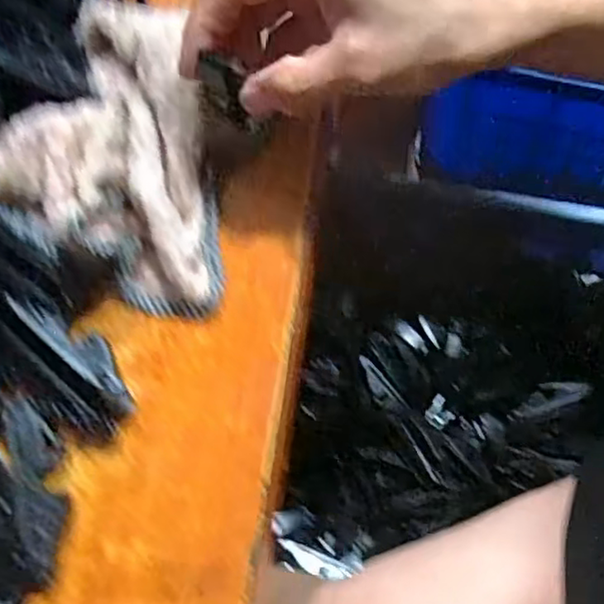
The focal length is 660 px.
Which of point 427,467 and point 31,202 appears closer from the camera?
point 31,202

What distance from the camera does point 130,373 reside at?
12.72 inches

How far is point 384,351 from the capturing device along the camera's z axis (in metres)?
0.629

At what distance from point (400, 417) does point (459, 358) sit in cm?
7.9

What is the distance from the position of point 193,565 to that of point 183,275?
0.129 metres

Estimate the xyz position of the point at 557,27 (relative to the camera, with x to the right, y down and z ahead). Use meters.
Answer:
(0.105, -0.110, 0.266)

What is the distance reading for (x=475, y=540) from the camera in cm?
41.3

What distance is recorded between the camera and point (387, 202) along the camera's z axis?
0.632 m

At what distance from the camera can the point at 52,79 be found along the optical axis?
317 millimetres

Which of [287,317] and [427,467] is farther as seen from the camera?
[427,467]

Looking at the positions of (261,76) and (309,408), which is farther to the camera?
(309,408)

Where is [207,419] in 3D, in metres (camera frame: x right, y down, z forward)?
(-0.041, 0.056, 0.312)

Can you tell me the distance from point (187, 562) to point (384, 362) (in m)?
0.356

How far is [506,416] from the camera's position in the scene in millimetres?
583

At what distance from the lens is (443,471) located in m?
0.575

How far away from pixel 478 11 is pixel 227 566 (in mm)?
252

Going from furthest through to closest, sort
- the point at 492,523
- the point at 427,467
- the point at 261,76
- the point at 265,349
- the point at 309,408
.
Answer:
the point at 309,408 → the point at 427,467 → the point at 492,523 → the point at 265,349 → the point at 261,76

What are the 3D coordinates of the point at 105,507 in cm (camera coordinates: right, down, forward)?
(-8.5, 9.3, 30.8)

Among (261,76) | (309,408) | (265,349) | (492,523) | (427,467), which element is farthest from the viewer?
(309,408)

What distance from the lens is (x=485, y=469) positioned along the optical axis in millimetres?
573

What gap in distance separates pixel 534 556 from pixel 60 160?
345mm

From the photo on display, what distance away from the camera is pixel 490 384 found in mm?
591

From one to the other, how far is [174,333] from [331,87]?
13.3cm
